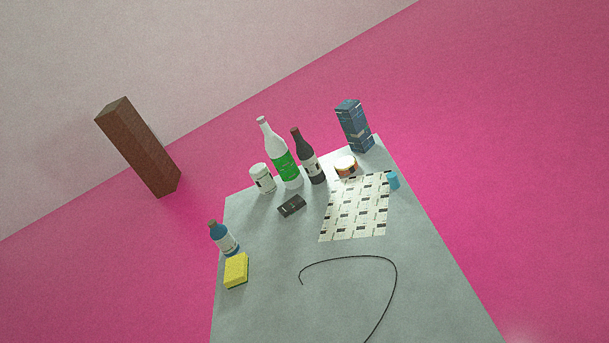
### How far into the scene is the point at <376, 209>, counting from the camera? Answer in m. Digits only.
1.19

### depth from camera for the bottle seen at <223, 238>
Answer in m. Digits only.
1.26

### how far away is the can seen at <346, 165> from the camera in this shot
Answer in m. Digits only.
1.39

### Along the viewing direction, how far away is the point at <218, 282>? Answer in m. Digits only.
1.23

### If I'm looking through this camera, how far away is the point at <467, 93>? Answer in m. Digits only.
2.65

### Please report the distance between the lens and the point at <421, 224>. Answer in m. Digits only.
1.07

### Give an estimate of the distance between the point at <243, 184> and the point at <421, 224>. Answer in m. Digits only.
2.01

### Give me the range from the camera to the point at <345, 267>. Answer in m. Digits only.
1.06

